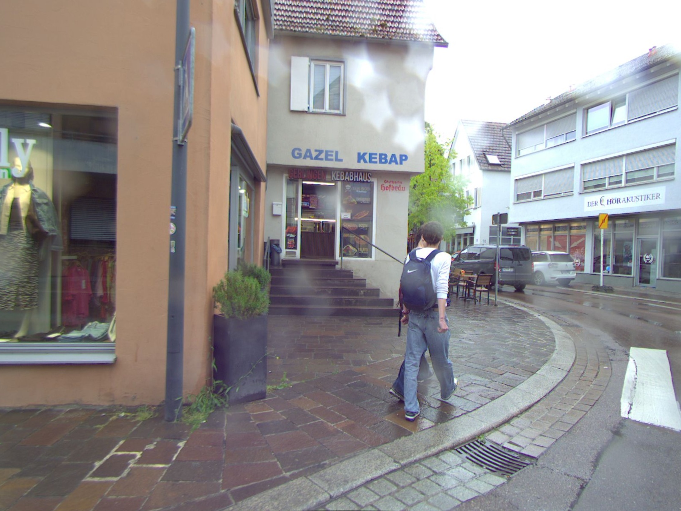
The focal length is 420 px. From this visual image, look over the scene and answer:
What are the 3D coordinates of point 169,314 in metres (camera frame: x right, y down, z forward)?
(-1.46, 0.49, 3.60)

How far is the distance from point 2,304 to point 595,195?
22.6 metres

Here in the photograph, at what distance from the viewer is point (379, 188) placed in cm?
1135

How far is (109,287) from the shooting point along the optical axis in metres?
3.83

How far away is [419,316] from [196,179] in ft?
7.84

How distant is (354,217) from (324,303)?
3.02 m

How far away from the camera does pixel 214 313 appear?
4138mm

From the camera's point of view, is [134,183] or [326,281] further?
[326,281]

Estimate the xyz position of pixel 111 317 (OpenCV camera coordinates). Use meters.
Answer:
(-2.09, 0.54, 3.87)

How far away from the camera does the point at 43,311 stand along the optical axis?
4662 millimetres

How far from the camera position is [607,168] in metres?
19.6

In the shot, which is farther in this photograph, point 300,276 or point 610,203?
point 610,203

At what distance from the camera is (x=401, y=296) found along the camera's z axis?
3.79 metres

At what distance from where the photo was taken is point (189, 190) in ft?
12.9

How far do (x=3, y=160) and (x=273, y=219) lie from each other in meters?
7.25

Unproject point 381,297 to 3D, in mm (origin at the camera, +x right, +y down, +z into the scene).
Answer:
(370, 363, 3741)

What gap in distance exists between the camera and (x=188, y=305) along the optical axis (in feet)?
12.9

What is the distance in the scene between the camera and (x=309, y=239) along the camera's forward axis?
14944 millimetres

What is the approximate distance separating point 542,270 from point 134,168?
64.8 feet

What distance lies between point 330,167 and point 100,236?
311 inches

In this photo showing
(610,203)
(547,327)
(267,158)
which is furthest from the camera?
(610,203)

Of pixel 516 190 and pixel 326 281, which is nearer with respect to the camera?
pixel 326 281

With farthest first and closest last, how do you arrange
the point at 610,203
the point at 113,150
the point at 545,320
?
the point at 610,203, the point at 545,320, the point at 113,150
